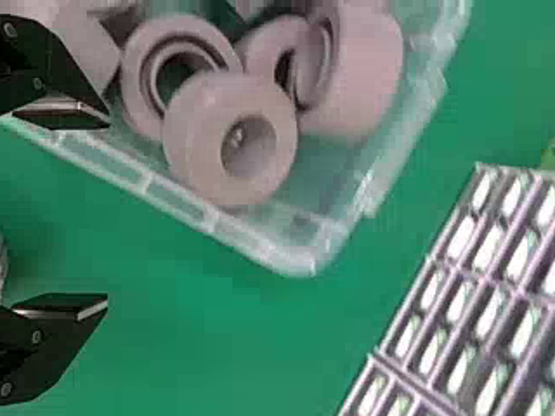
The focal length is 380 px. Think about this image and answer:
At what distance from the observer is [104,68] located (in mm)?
235

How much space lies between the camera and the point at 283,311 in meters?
0.458

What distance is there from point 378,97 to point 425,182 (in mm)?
310

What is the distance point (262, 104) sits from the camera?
0.871 feet

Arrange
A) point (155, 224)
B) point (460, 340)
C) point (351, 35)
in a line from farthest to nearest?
point (460, 340) → point (155, 224) → point (351, 35)

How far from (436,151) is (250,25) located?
0.328m

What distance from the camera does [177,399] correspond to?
16.12 inches

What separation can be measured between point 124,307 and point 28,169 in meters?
0.152

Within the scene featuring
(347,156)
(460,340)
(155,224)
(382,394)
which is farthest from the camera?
(382,394)

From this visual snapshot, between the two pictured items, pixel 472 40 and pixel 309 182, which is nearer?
pixel 309 182

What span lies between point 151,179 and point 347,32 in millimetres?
159

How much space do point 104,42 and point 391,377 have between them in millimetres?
517

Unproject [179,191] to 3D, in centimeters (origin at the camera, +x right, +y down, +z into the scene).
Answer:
(-5.8, -1.0, 22.0)

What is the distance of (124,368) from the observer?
0.370m

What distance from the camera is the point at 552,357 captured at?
40.0cm

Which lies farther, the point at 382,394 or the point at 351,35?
the point at 382,394

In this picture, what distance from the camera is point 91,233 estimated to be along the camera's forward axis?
32.9cm

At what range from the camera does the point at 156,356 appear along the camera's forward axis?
15.19 inches

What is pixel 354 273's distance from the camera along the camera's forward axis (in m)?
0.507

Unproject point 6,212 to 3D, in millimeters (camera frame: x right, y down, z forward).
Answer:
(-219, 3, 294)

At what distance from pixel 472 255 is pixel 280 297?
0.912 ft

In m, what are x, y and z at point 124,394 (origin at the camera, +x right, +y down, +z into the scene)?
(-0.158, 0.192, 0.376)

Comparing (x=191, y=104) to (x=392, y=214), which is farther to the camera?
(x=392, y=214)
